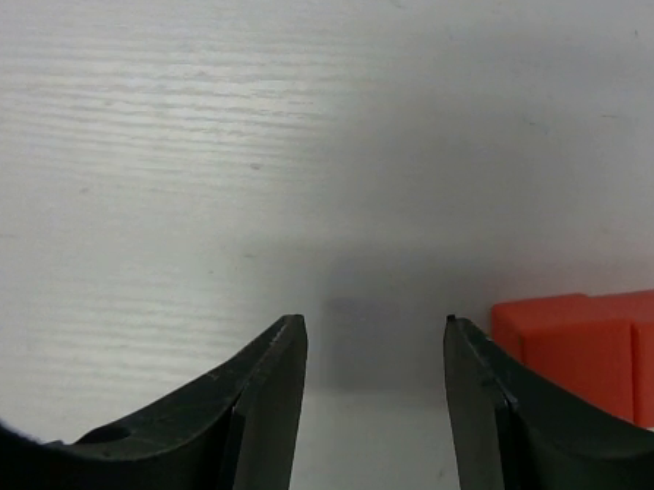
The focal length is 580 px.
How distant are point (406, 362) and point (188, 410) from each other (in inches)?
3.81

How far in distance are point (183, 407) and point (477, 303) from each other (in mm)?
104

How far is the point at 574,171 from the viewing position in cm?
16.2

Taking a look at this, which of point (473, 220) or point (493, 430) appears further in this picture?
point (473, 220)

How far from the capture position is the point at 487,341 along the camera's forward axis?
11.9cm

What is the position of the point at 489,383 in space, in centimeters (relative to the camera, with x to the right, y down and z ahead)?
(2.7, 2.3, 9.4)

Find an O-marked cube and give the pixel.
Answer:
(619,357)

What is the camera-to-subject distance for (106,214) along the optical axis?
167 mm

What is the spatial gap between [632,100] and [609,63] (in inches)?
0.50

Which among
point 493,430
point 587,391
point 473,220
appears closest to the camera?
point 493,430

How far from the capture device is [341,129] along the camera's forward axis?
16.2cm

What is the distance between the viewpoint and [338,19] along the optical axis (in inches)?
6.18

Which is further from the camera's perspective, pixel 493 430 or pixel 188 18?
pixel 188 18

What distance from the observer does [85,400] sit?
0.578ft

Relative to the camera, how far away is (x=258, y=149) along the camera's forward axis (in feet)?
0.535

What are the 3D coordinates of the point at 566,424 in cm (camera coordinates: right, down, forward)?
(3.2, 2.4, 7.4)

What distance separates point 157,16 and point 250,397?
0.112 m

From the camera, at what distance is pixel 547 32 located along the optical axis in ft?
0.511
